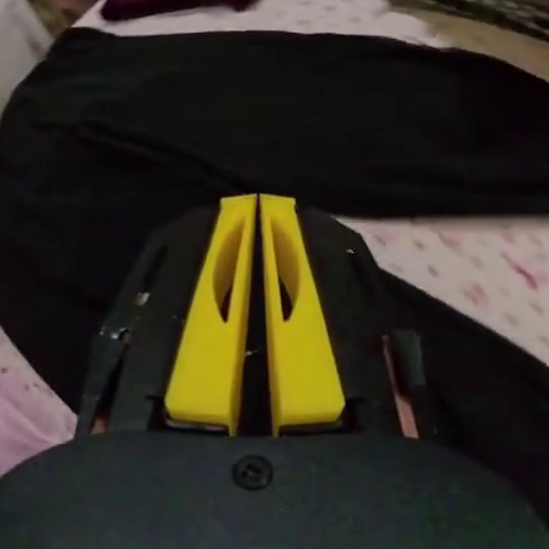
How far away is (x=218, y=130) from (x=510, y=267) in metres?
0.341

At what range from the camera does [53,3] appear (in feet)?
3.785

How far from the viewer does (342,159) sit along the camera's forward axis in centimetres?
33.6

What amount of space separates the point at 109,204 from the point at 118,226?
39mm

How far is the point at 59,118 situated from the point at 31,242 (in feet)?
0.769

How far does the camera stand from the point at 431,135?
0.317 m

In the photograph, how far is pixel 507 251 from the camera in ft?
0.903

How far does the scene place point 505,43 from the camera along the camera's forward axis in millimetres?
335

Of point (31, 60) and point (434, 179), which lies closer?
point (434, 179)

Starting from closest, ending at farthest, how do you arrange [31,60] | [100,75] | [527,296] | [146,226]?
[527,296]
[146,226]
[100,75]
[31,60]

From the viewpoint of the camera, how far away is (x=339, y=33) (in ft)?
1.342

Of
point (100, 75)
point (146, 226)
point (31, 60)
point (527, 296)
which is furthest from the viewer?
point (31, 60)

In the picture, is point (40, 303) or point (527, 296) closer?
point (527, 296)

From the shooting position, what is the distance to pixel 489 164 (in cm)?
29.0

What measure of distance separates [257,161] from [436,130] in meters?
0.192

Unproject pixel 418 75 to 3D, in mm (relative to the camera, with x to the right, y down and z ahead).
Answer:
(170, -218, 342)

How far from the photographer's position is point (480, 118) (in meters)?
0.306

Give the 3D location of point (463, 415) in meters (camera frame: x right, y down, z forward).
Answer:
(0.143, 0.112, 0.244)

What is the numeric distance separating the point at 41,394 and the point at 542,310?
507 millimetres

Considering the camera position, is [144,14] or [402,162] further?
[144,14]

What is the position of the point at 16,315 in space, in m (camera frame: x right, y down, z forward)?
(-0.333, 0.068, 0.389)

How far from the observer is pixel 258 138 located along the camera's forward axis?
0.372 m

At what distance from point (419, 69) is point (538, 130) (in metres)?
0.152
